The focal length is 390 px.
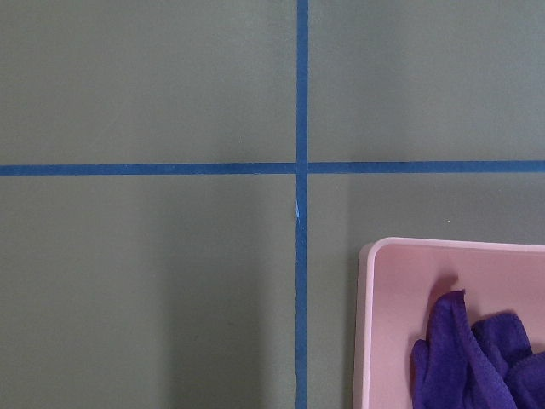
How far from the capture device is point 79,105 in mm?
372

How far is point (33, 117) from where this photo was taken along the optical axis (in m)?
0.38

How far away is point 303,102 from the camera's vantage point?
0.36m

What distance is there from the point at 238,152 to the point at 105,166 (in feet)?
0.41

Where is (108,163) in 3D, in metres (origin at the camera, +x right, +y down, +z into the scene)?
(-0.154, -0.037, 0.368)

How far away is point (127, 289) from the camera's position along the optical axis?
0.36 m

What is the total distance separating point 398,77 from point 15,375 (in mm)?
446

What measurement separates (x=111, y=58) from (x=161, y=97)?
0.202 ft

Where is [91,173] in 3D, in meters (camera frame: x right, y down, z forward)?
(-0.170, -0.028, 0.368)

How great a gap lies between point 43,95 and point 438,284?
1.319 ft

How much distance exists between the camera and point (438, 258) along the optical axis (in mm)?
339

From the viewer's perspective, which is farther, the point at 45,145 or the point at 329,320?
the point at 45,145

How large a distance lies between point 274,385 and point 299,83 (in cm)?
27.1

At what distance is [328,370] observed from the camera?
1.137ft

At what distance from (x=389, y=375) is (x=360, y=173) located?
0.579 feet

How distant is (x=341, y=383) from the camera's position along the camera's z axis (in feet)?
1.13

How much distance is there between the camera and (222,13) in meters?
0.36

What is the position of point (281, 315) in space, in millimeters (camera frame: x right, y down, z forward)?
(7, 100, 351)

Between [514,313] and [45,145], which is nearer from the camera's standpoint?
[514,313]

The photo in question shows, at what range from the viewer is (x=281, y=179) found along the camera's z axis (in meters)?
0.35
